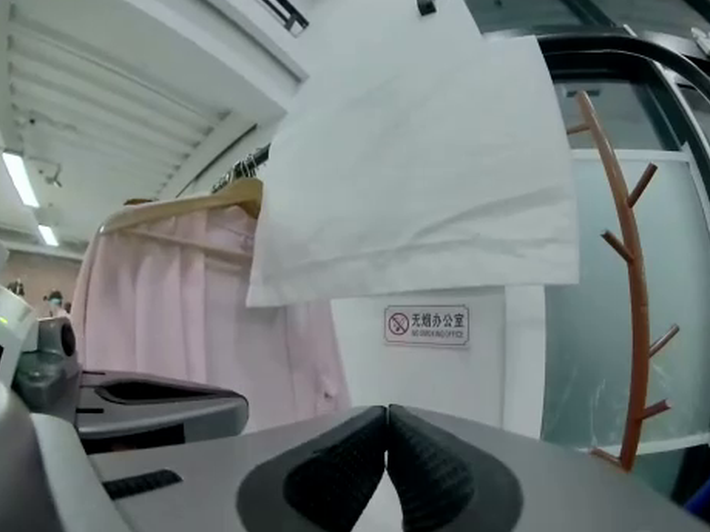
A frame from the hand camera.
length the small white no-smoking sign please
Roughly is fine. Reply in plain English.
Measured along its longest side, the small white no-smoking sign is about 24 cm.
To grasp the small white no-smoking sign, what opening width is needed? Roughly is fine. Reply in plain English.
The true width of the small white no-smoking sign is 11 cm.
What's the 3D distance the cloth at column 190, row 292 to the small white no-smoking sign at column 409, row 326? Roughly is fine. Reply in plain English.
The 3D distance between the cloth at column 190, row 292 and the small white no-smoking sign at column 409, row 326 comes to 53 cm.
